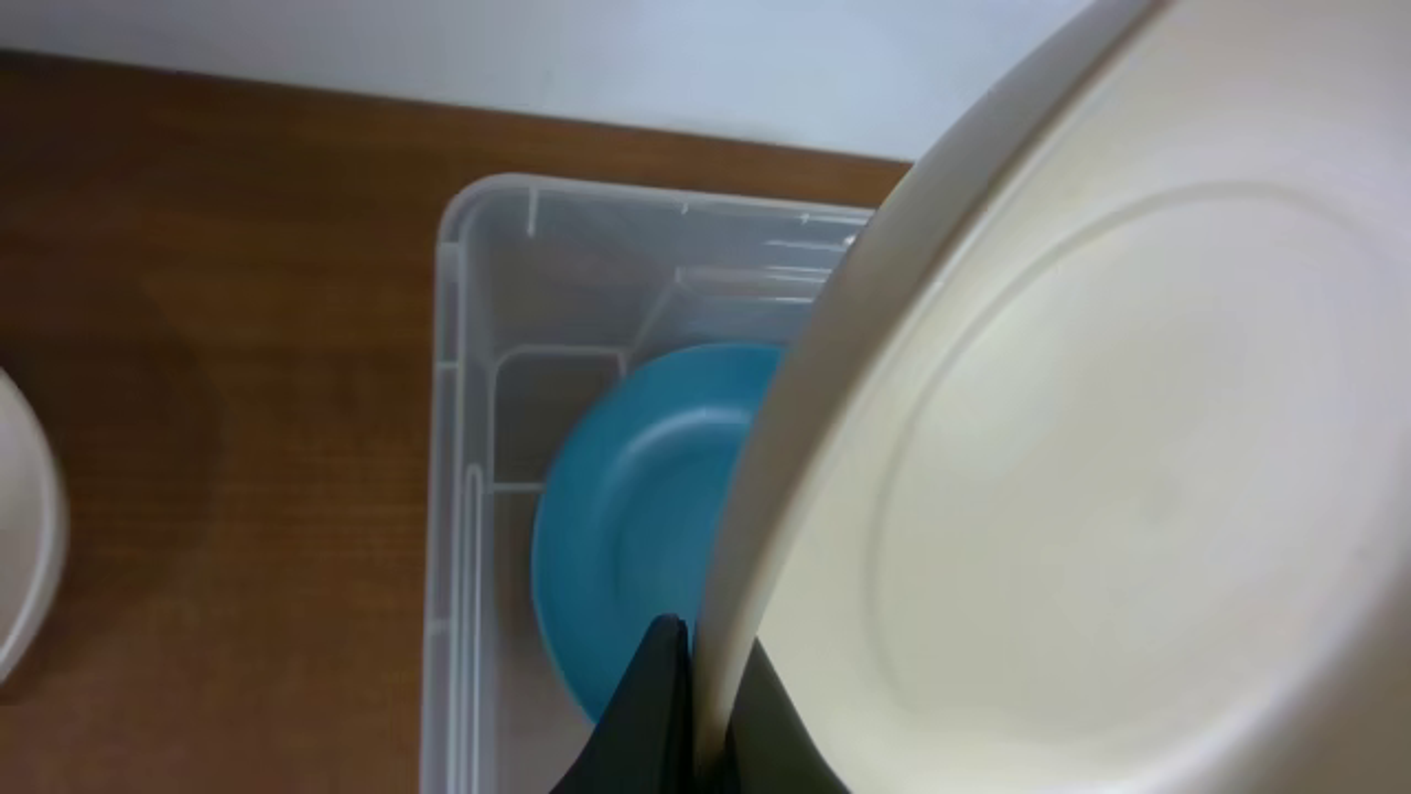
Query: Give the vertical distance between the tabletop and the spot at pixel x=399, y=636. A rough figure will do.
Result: Around 0 millimetres
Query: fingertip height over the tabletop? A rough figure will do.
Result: Around 272 millimetres
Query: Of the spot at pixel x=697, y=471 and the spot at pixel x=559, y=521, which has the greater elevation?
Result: The spot at pixel x=559, y=521
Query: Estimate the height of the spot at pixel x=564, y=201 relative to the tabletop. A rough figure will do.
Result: Around 135 millimetres
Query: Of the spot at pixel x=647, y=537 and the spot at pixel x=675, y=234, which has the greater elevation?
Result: The spot at pixel x=675, y=234
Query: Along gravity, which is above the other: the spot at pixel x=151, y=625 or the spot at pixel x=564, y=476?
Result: The spot at pixel x=564, y=476
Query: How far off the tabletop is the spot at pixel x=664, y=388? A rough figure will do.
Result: Around 52 millimetres
